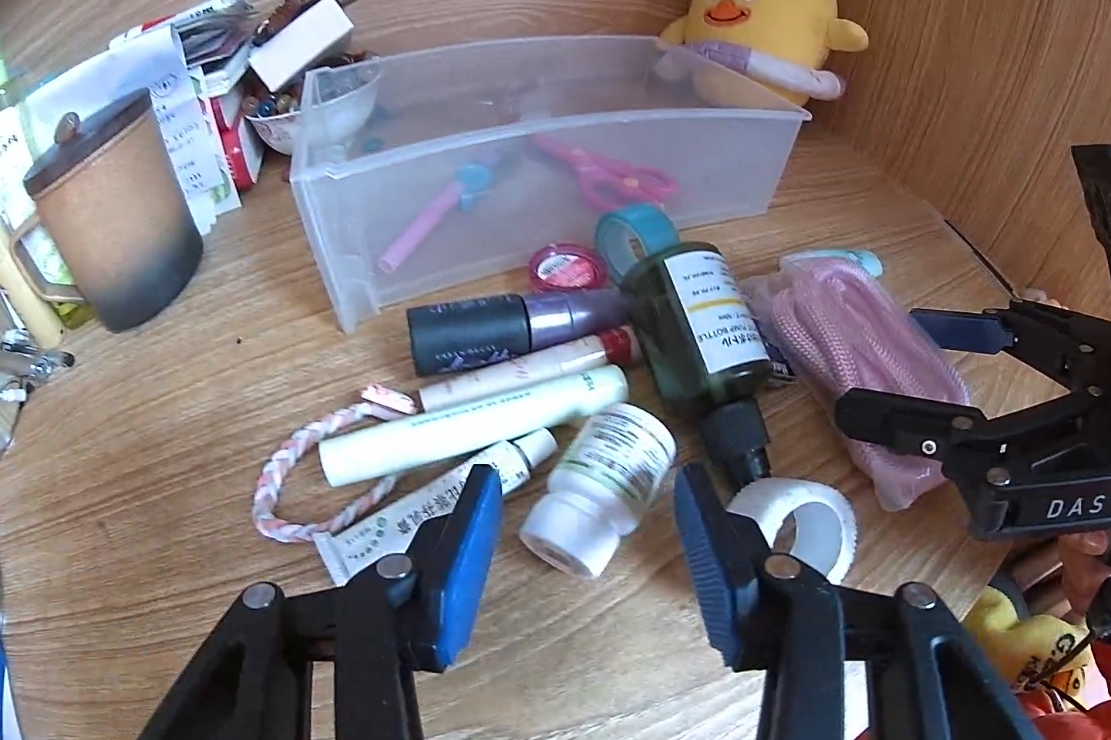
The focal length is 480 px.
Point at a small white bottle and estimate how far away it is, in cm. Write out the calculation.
Location: (604, 483)
Opposite edges: (559, 462), (642, 517)
Span in the image = sqrt((642 - 559)^2 + (517 - 462)^2) = 100 px
Actual span ≈ 2.8 cm
Depth = focal length * actual span / span in the image = 480 * 2.8 / 100 = 13.4 cm
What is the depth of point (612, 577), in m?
0.135
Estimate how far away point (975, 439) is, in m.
0.102
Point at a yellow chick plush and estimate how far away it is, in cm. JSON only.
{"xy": [763, 13], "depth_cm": 29.6}
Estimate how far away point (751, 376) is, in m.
0.146
